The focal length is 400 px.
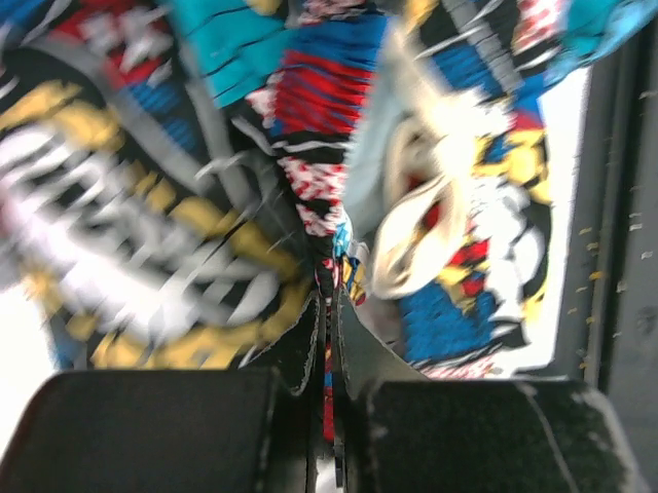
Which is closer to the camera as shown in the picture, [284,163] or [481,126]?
[284,163]

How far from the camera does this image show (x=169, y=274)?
0.526ft

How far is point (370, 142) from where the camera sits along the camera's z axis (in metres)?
0.171

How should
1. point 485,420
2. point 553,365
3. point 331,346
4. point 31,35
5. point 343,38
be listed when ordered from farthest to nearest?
point 553,365, point 31,35, point 343,38, point 331,346, point 485,420

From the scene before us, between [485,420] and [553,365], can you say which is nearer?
[485,420]

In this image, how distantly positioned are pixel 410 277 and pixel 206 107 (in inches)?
4.21

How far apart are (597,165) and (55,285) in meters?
0.250

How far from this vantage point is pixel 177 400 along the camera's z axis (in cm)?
3.3

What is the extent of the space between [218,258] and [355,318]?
77mm

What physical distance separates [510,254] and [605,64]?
0.098m

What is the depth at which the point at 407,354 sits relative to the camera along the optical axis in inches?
7.37

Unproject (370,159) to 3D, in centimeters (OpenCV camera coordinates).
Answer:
(1.5, -3.8, 17.4)

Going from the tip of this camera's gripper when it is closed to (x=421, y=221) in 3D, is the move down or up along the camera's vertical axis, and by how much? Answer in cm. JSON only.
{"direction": "up", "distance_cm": 3.0}

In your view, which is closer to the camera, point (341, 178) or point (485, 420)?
point (485, 420)

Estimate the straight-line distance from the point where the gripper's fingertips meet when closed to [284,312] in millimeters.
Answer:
30

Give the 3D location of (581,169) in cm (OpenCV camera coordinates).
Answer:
(12.0, -3.8, 19.5)

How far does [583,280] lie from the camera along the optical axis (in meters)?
0.207

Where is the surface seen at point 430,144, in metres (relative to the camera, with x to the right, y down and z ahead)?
(0.039, -0.042, 0.163)

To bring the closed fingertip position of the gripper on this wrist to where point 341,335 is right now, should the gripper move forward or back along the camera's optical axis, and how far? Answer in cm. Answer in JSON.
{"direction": "back", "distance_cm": 5.1}

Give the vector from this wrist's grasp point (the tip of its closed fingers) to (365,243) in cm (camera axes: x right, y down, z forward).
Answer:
(1.5, -2.0, 2.6)

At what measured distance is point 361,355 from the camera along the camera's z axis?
3.35 inches

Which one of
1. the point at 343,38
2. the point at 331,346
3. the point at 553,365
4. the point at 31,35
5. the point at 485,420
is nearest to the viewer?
the point at 485,420

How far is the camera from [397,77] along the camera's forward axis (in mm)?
158

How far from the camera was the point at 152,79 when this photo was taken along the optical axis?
151 mm

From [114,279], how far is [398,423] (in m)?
0.158

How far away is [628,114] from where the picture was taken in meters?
0.188

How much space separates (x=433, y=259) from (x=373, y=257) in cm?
2.6
